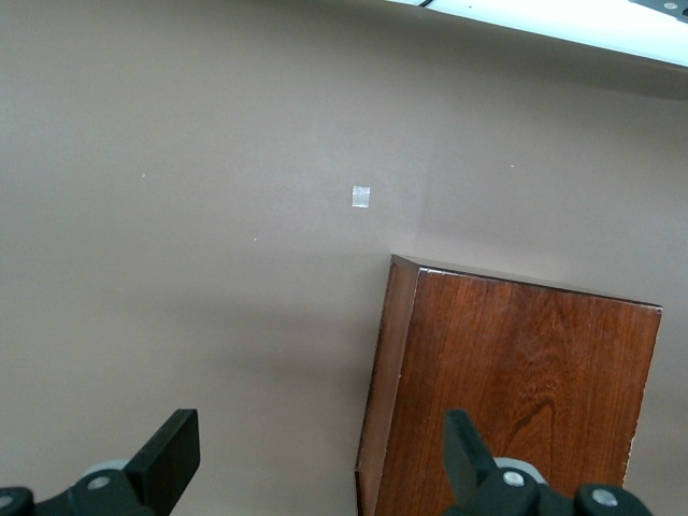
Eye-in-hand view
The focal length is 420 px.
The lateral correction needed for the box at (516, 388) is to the right.
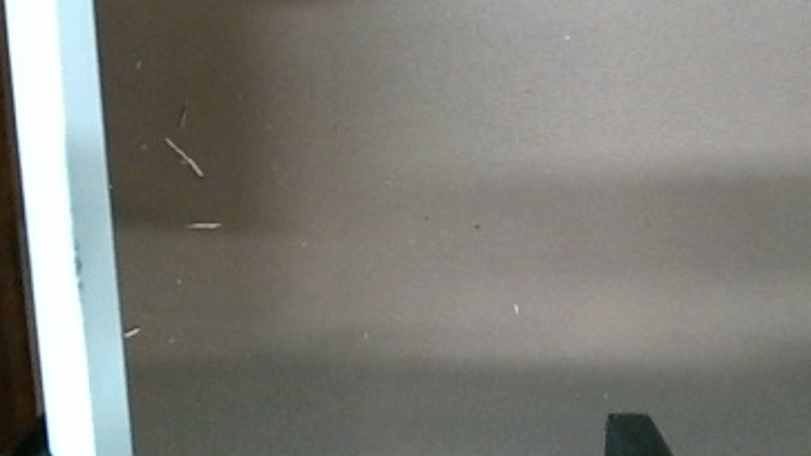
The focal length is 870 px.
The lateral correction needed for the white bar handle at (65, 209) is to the left.
